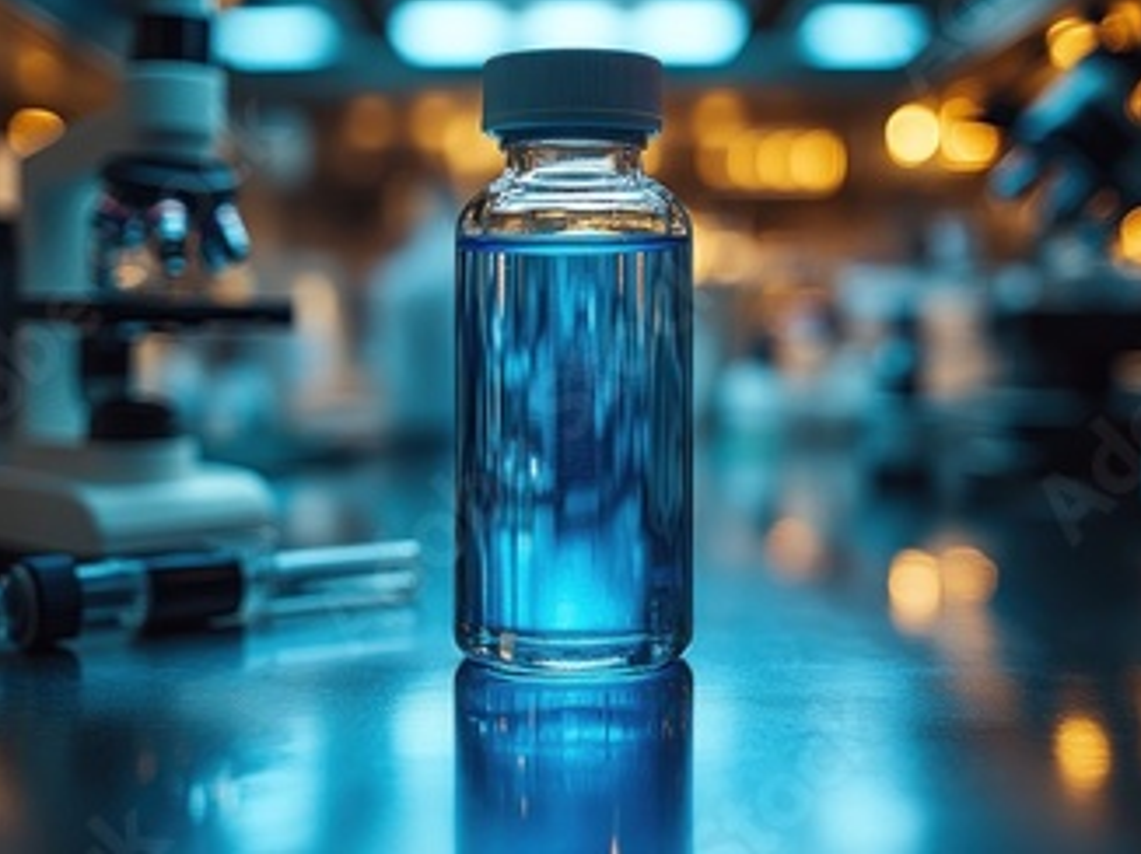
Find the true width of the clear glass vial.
~40 mm

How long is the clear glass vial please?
~109 mm

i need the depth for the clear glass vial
~305 mm

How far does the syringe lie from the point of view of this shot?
~339 mm

